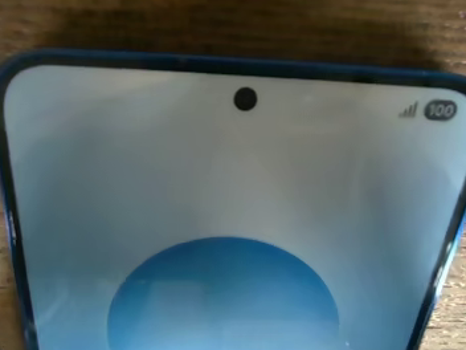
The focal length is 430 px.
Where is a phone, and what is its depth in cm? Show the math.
Location: (233, 212)
Endpoints: (12, 255), (453, 255)
Size in the image = 453 - 12 = 441 px
Actual size ≈ 7.8 cm
Depth = focal length * actual size / size in the image = 430 * 7.8 / 441 = 7.6 cm
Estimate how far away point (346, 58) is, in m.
0.070
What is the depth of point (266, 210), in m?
0.072
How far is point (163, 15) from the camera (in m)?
0.066
